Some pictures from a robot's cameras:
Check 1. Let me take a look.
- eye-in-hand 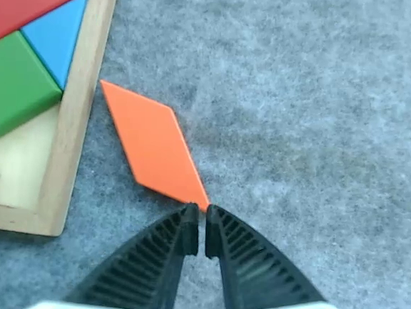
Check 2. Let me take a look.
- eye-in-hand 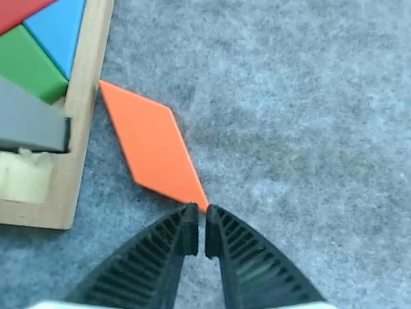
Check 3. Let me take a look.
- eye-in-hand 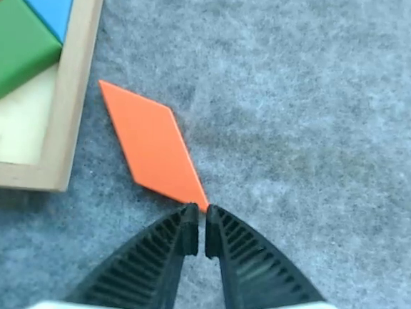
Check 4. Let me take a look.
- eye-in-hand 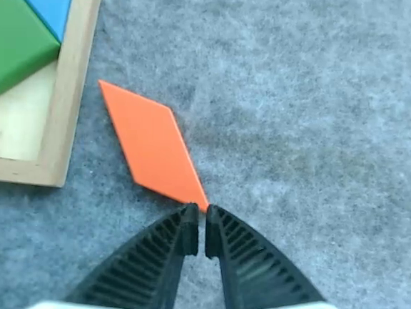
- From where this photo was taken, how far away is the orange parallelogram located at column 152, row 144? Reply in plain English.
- Roughly 5.3 inches from the viewpoint.
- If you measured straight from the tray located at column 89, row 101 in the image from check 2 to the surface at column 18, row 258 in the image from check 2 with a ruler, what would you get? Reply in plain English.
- They're about 2.8 inches apart.
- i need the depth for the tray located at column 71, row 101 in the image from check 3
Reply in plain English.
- Around 5.5 inches.
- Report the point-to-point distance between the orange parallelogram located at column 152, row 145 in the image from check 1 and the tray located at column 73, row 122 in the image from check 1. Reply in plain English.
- About 1.4 inches.
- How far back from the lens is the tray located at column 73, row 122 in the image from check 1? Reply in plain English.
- Roughly 5.5 inches from the viewpoint.
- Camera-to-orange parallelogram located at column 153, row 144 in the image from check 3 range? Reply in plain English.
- I'd estimate 5.3 inches.
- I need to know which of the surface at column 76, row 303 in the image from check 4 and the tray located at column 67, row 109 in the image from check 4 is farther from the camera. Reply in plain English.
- Looks like the tray located at column 67, row 109 in the image from check 4.
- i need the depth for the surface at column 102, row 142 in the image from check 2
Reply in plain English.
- About 5.7 inches from the camera.
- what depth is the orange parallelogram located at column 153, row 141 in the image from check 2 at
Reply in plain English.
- Its depth is about 5.4 inches.
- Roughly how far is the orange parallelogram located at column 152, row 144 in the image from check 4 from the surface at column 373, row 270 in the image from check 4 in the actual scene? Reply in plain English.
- They're about 4.4 inches apart.
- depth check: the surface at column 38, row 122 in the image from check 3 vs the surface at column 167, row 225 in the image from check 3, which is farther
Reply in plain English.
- The surface at column 38, row 122 in the image from check 3 is the more distant one.
